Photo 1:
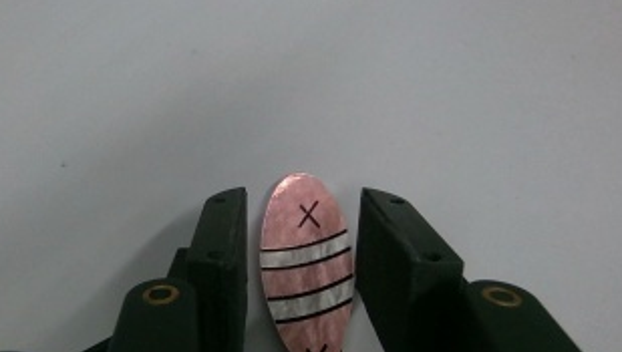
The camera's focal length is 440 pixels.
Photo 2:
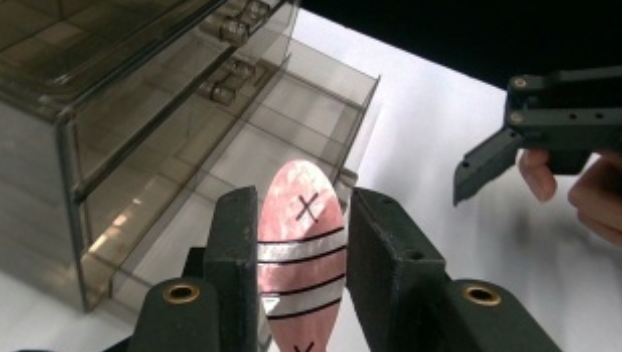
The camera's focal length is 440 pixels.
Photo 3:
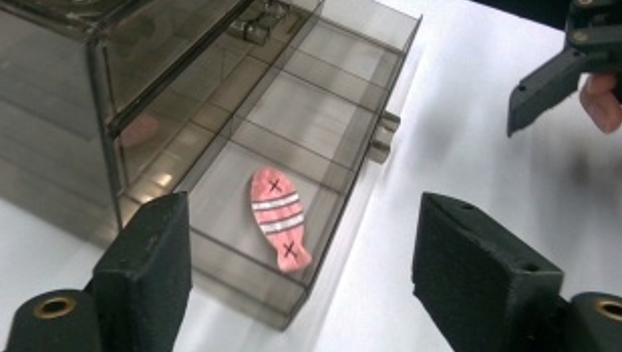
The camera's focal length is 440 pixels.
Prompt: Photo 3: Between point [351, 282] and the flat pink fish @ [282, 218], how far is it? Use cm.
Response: 4.1

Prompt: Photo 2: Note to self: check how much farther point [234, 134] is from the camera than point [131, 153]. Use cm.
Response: 11.9

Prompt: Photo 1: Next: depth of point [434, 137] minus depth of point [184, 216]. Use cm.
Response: 2.2

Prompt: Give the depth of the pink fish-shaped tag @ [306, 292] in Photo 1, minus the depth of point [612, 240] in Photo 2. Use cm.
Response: -16.6

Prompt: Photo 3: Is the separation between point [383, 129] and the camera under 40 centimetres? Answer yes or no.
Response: yes

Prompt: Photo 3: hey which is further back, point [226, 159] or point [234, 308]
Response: point [226, 159]

